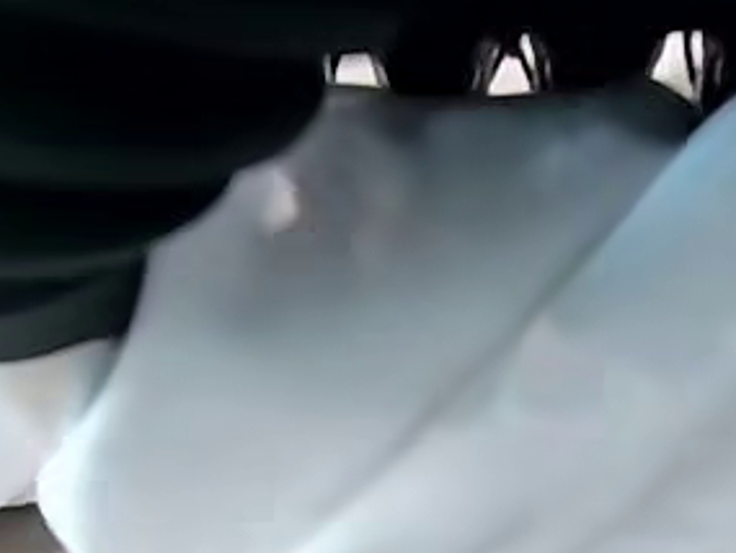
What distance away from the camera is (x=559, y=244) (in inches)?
3.03

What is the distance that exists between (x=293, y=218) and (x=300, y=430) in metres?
0.021

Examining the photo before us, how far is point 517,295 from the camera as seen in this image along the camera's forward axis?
0.254 feet

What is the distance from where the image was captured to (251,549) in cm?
9.1

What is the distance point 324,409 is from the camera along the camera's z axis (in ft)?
0.270

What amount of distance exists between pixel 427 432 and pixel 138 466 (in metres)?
0.031

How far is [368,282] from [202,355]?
0.018 m

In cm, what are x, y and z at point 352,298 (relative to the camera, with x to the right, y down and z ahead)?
(-0.1, 0.2, 7.9)

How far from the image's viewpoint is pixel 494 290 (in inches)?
3.05

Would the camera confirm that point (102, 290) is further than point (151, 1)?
Yes

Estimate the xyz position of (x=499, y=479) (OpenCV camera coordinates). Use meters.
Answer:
(0.013, 0.020, 0.080)

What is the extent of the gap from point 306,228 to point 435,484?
28 mm

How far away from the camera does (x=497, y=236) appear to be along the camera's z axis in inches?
3.05

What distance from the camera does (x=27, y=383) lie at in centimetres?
9.0

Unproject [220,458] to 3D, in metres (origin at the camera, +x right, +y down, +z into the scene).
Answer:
(-0.015, 0.019, 0.086)

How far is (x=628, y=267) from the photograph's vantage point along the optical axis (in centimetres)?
7.5

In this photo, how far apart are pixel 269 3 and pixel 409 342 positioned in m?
0.033

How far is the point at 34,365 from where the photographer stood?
8.9 centimetres

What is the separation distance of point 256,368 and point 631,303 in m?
0.037
